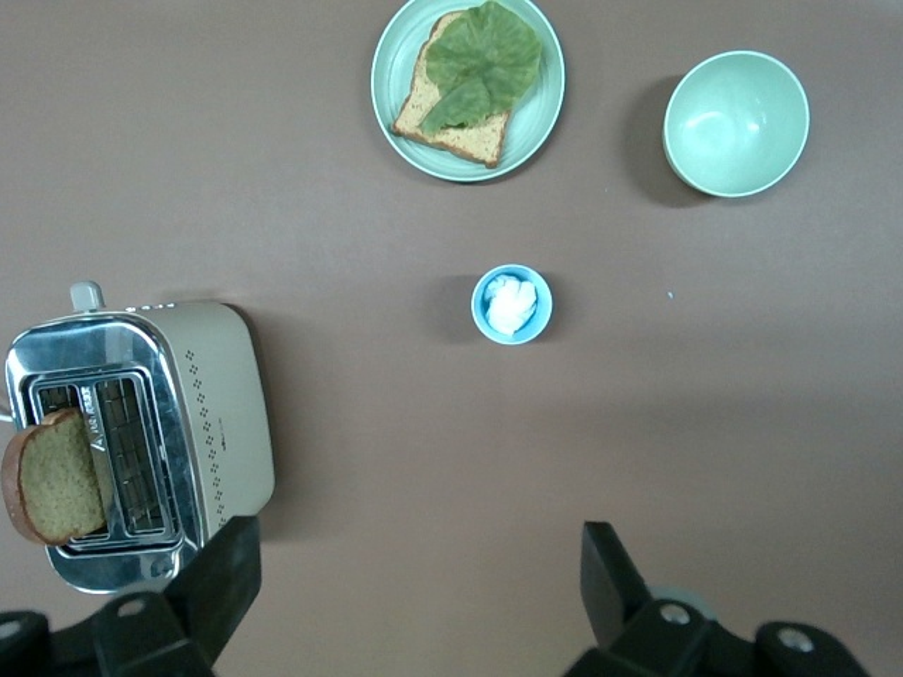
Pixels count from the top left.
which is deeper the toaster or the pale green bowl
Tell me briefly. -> the pale green bowl
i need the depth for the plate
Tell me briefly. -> It's 22.4 in away.
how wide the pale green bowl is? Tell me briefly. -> It's about 5.2 in across.
